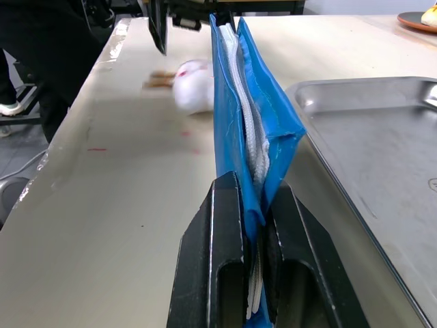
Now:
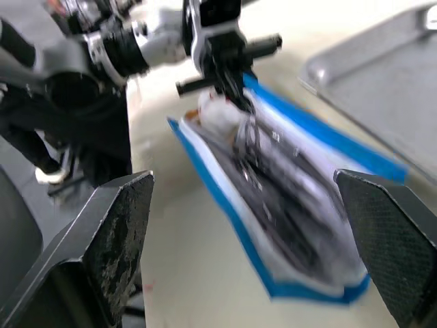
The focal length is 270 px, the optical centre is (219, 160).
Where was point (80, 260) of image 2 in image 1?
on the gripper
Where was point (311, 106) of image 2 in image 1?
hidden
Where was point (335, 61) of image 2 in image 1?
[328, 95]
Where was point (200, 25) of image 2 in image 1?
out of view
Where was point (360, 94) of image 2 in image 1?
[341, 138]
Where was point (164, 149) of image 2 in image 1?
[110, 112]
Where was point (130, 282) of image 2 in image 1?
on the gripper
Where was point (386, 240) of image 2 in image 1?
on the gripper
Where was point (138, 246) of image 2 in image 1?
on the gripper
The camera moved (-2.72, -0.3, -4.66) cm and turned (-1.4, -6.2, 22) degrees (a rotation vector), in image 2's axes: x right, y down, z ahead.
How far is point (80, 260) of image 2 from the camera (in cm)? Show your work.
In image 1: it moves with the camera, so can't triangulate
Depth by eye ≈ 5.4 cm
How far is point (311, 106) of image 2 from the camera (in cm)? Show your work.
In image 1: hidden, so can't triangulate
Depth by eye ≈ 29.5 cm
